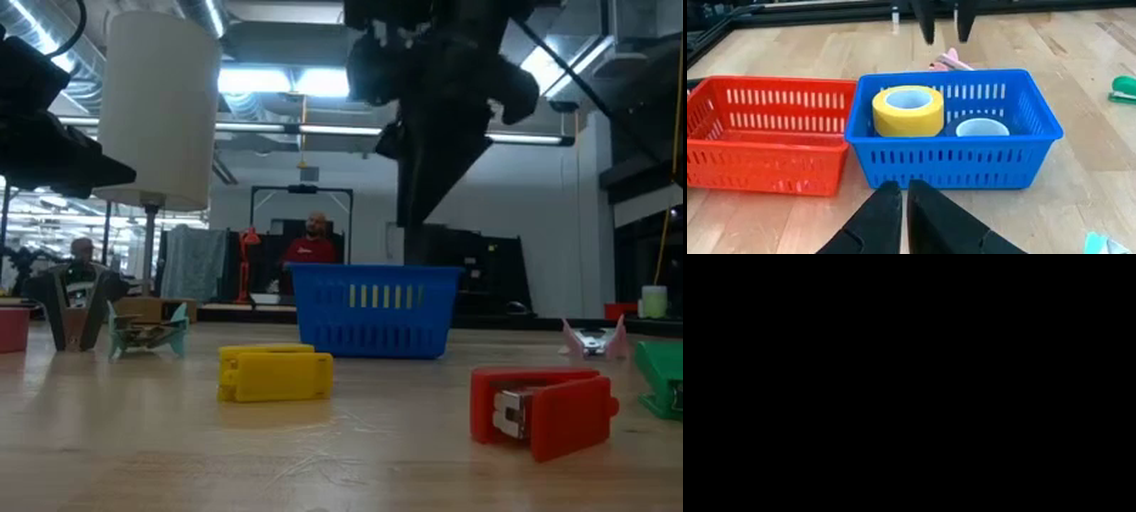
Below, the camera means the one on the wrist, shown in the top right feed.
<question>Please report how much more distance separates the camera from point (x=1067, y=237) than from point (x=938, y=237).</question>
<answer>0.207 m</answer>
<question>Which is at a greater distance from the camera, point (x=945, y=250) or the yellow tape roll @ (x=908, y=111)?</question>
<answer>The yellow tape roll @ (x=908, y=111)</answer>
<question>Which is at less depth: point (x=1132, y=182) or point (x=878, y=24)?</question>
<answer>Point (x=1132, y=182)</answer>
